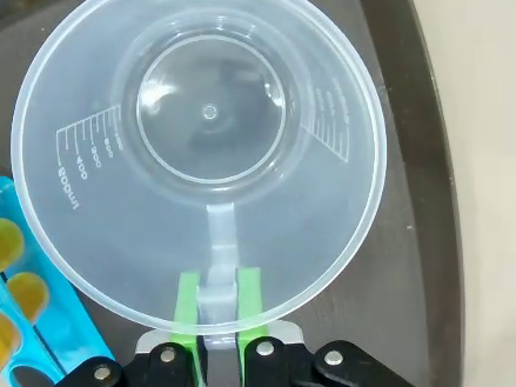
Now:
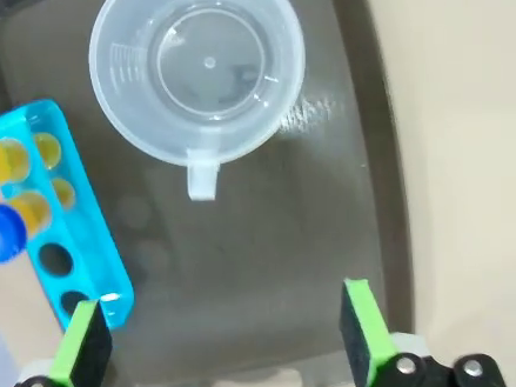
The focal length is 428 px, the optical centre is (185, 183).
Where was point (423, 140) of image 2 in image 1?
[474, 184]
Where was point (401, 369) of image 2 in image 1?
on the gripper
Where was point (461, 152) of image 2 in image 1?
[514, 191]
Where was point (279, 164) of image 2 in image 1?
hidden
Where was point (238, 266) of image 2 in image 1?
hidden
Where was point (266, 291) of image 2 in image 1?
hidden
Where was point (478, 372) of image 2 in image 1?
on the gripper
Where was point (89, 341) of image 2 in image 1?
on the gripper
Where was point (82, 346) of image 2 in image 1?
on the gripper
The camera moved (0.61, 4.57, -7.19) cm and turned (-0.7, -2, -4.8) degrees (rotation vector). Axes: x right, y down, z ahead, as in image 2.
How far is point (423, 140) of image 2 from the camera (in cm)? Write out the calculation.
Same point in image 1: (474, 184)
Lens distortion: too large to triangulate
Depth ≈ 28.9 cm
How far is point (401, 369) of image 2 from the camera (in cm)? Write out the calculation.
Same point in image 1: it moves with the camera, so can't triangulate
Depth ≈ 8.5 cm
